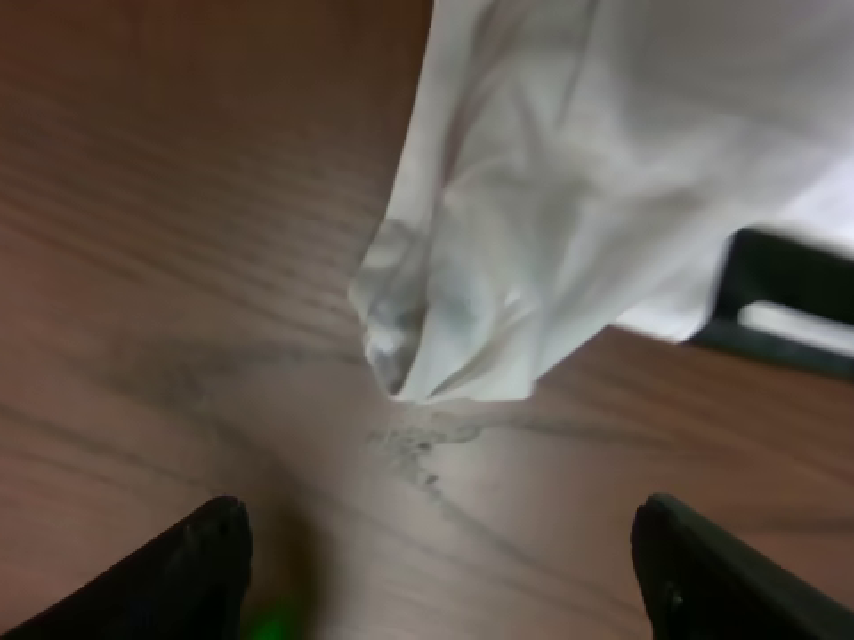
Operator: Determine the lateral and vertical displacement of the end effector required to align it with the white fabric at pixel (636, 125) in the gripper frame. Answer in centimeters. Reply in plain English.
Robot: To center the white fabric at pixel (636, 125) on the tool axis, the gripper moves 5.4cm to the right and 5.1cm up.
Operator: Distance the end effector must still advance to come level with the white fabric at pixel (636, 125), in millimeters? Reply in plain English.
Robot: Only counting the approach direction, the white fabric at pixel (636, 125) is forward of the fingertip plane by 96mm.
